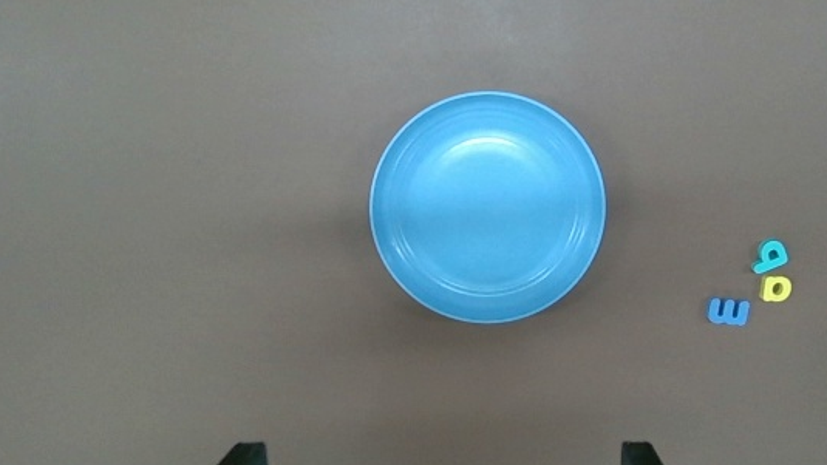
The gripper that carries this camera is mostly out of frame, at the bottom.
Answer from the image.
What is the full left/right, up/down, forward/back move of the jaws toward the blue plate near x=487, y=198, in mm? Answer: 13 mm to the right, 57 mm up, 360 mm forward
